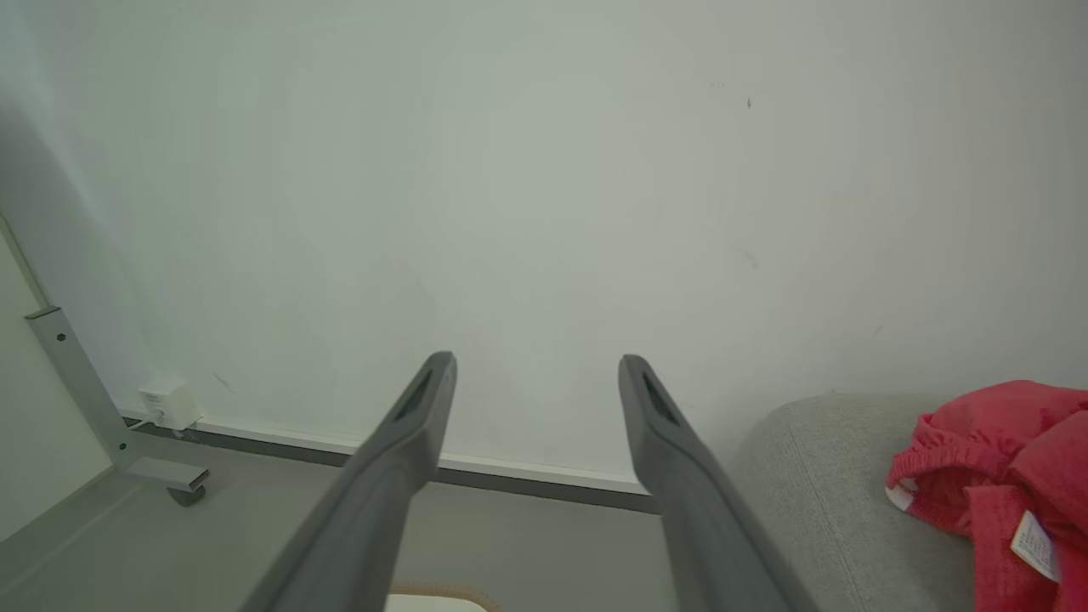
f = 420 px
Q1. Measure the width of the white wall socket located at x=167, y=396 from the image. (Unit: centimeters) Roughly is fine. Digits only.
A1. 8

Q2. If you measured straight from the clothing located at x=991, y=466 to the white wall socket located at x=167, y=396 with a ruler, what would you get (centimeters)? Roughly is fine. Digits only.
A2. 107

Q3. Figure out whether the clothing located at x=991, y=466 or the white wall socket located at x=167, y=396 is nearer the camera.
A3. clothing

